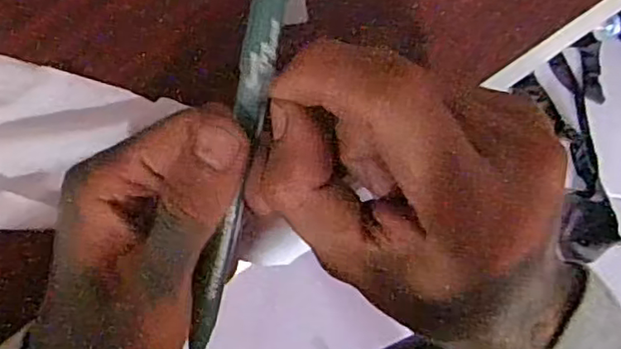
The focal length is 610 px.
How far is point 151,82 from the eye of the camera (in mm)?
276

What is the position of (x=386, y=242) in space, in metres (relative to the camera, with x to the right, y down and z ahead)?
(0.022, 0.021, 0.197)

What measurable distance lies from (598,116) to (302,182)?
94.4 cm

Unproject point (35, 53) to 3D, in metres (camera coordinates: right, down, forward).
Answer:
(-0.131, -0.057, 0.273)

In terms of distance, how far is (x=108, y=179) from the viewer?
207 millimetres

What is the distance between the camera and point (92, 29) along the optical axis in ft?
0.90

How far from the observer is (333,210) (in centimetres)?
19.3

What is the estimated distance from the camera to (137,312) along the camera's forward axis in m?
0.22

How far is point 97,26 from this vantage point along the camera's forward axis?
27.5 cm

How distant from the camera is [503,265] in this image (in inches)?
8.27

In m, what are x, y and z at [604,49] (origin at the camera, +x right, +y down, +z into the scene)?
(0.434, -0.190, 0.965)

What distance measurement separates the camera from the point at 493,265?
210mm

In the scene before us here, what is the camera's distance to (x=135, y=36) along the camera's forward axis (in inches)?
10.87
